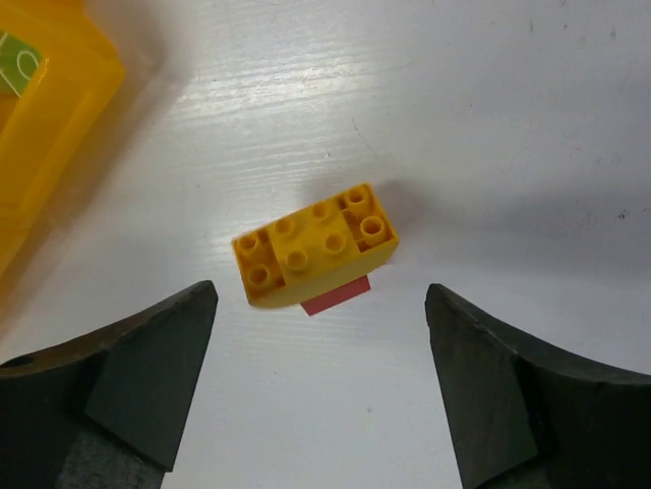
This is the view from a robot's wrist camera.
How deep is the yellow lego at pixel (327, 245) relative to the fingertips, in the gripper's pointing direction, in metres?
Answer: 0.011
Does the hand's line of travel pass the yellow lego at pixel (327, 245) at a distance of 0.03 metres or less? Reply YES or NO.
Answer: YES
